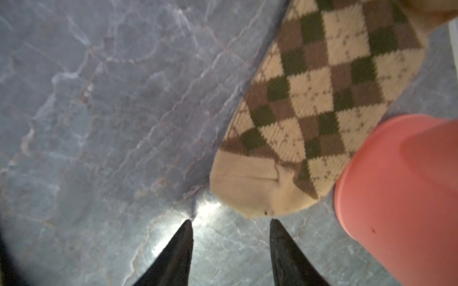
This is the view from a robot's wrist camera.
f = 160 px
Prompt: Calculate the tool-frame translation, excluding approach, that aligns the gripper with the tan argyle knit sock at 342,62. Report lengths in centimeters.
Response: Go 5.9 centimeters to the right and 8.4 centimeters up.

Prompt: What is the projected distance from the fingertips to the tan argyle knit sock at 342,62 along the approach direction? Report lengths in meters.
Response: Still 0.032 meters.

